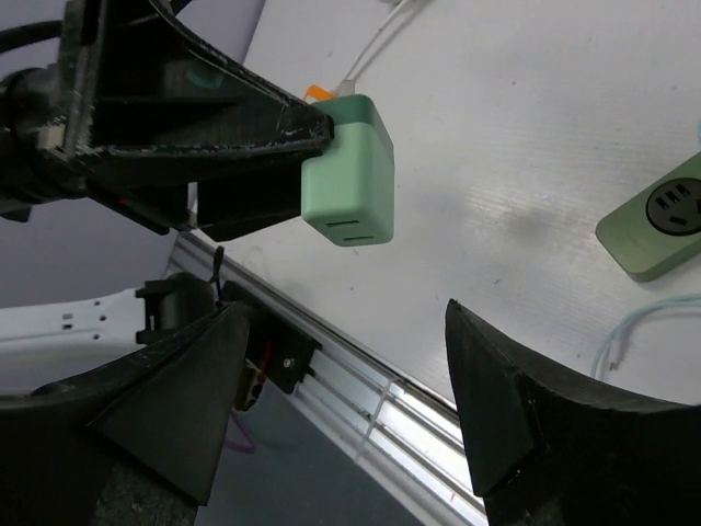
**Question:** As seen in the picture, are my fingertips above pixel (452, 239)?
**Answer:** no

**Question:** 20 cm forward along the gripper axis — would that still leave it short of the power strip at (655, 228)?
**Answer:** no

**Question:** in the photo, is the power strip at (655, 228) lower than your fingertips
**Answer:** no

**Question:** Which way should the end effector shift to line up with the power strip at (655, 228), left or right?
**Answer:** right

